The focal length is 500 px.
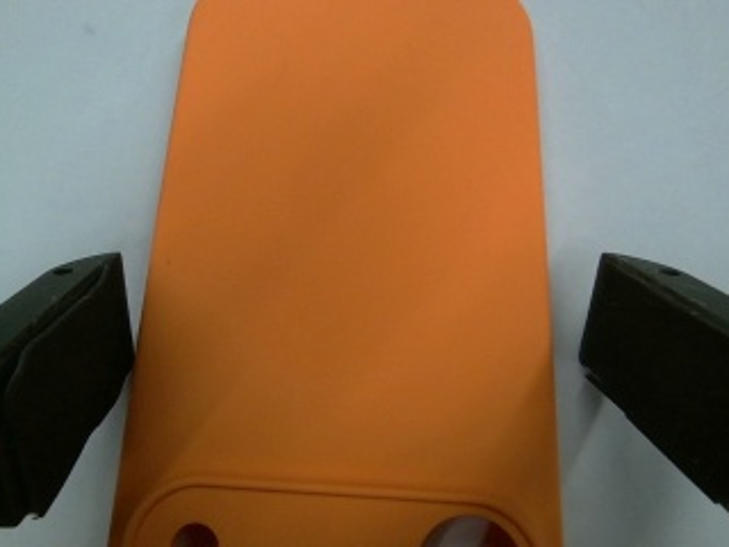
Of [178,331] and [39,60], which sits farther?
[39,60]

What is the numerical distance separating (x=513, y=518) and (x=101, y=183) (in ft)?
0.34

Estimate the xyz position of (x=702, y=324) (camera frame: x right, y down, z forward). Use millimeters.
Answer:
(44, 7, 69)

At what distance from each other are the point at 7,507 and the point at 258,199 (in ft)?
0.20

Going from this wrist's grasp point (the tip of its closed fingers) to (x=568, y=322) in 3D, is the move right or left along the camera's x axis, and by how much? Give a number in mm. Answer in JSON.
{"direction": "right", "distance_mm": 41}

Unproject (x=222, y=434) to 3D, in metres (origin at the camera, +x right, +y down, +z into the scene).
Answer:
(-0.024, 0.027, 0.081)

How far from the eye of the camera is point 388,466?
0.08 metres

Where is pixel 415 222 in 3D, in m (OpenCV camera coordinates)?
(0.010, -0.010, 0.096)

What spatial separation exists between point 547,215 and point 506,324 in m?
0.03

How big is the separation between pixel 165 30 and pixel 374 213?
0.07m

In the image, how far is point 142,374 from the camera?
79 mm

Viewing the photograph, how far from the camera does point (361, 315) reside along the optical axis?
91 millimetres

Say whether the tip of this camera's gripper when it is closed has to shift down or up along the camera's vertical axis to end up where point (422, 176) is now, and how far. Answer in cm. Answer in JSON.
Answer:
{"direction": "up", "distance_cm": 2.1}

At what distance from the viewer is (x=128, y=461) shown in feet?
0.25

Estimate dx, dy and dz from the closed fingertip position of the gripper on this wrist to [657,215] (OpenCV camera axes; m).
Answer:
(0.063, -0.015, 0.001)

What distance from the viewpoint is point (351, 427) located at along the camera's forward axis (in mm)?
86

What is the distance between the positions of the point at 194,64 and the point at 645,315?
0.318 feet

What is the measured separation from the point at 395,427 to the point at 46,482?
5.3 cm

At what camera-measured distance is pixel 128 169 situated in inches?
4.28

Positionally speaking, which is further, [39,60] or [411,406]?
[39,60]

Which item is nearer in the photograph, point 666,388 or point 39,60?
point 666,388

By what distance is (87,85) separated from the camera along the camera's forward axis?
0.11m

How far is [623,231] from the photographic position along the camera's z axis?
111mm

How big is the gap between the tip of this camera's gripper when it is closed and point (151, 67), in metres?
0.07

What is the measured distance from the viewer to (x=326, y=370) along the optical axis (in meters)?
0.09
